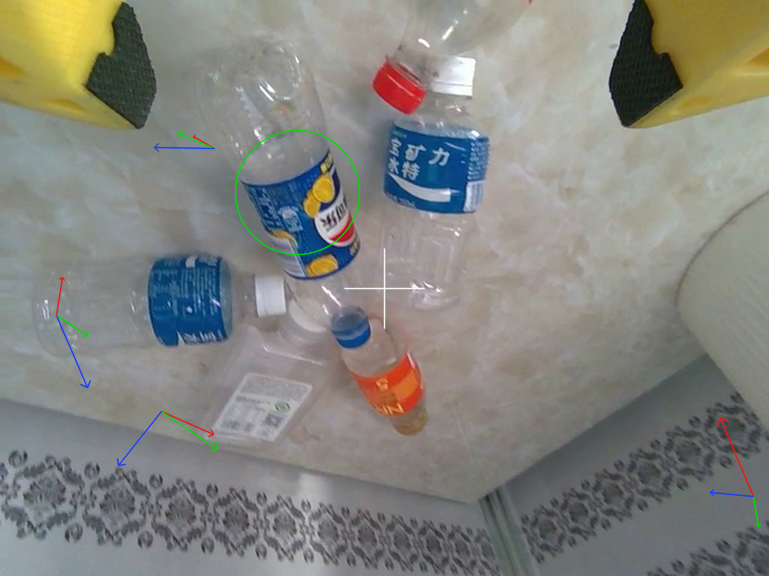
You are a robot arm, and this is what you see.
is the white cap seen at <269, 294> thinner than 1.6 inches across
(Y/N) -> Y
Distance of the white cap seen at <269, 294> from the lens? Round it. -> 13 inches from the camera.
